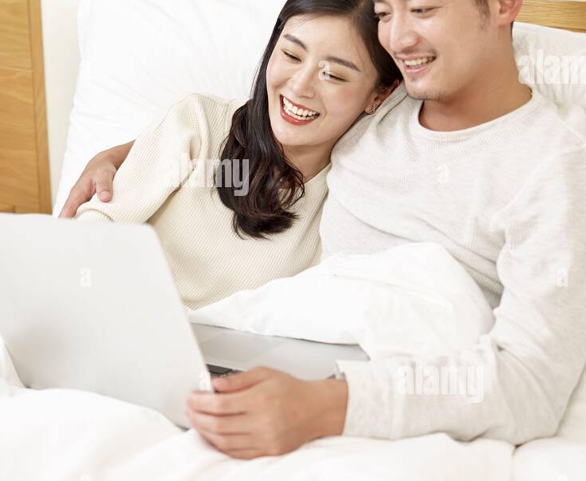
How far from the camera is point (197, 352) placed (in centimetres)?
99

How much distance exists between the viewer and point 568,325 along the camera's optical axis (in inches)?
43.7

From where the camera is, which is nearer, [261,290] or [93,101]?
[261,290]

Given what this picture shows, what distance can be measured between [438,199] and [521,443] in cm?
34

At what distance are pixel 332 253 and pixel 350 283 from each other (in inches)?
8.9

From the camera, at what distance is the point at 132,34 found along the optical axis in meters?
1.79

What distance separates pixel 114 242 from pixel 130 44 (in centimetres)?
90

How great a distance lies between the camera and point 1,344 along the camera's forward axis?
48.1 inches

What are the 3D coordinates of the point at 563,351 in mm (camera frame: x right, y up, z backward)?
(288, -118, -1108)

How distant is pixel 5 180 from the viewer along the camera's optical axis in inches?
92.2

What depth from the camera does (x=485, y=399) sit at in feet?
3.48

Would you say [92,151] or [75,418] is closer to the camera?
[75,418]

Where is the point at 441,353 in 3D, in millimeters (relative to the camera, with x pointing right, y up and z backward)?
(163, -124, -1132)

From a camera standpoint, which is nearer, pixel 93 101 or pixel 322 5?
pixel 322 5

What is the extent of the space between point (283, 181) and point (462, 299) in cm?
41

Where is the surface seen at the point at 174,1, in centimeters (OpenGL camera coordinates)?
(-21, 43, -177)

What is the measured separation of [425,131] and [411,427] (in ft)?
1.49

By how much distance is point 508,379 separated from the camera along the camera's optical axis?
3.53ft

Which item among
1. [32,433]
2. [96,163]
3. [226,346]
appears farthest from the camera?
[96,163]

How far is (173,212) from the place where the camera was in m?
1.49

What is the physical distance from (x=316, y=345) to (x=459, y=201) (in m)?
0.26

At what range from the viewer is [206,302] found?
1.46 metres

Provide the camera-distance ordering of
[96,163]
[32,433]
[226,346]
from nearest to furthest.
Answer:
1. [32,433]
2. [226,346]
3. [96,163]
